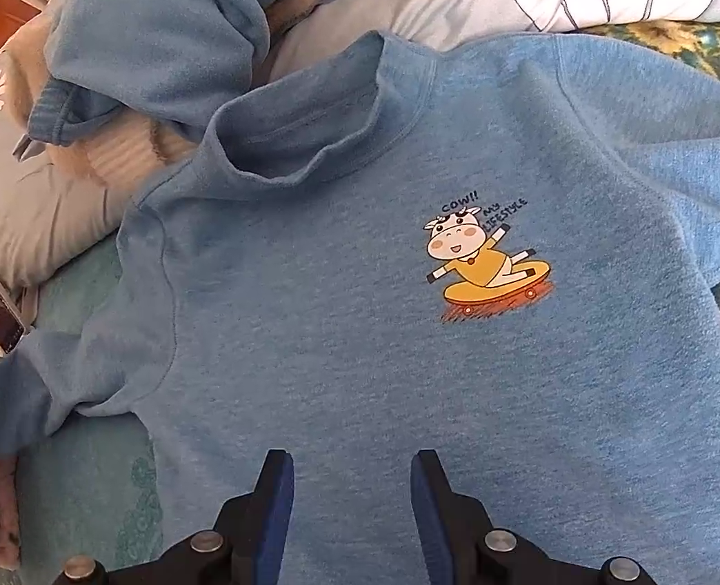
- what depth is pixel (338, 529) at
(in centimeters) Reply in plain English.
- That's 13.4 centimetres.
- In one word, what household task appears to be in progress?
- Folding
- depth from camera for the sweater at pixel (420, 363)
(in centimeters) Reply in plain English.
- Maybe 14.8 centimetres.
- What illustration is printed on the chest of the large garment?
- A cartoon cow on a skateboard
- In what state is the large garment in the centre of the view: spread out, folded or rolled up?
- Spread out
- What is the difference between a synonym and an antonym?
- A synonym has the same or nearly the same meaning as another word, whereas an antonym has the opposite meaning.
